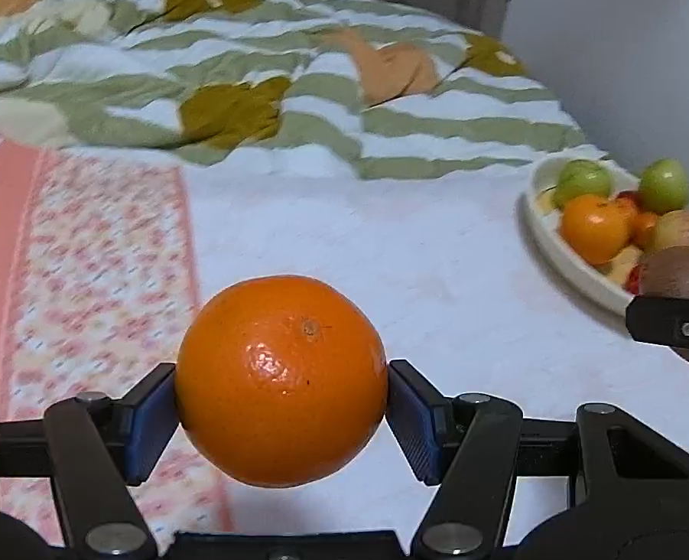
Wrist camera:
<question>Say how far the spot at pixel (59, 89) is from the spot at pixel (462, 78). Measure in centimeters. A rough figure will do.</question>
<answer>75 cm</answer>
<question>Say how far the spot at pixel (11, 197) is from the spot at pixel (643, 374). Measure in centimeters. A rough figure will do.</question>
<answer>48 cm</answer>
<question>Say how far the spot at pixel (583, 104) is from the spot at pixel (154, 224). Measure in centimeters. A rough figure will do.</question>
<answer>116 cm</answer>
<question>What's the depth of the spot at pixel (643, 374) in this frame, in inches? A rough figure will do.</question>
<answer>15 in</answer>
